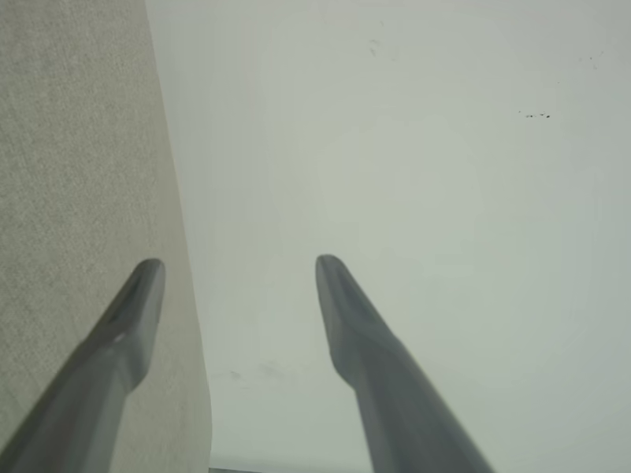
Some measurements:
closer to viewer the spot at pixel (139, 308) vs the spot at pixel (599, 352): the spot at pixel (139, 308)
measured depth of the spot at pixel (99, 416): 6 cm
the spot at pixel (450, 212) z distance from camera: 71 cm
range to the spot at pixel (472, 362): 93 cm
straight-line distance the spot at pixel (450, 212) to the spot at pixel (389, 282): 18 cm
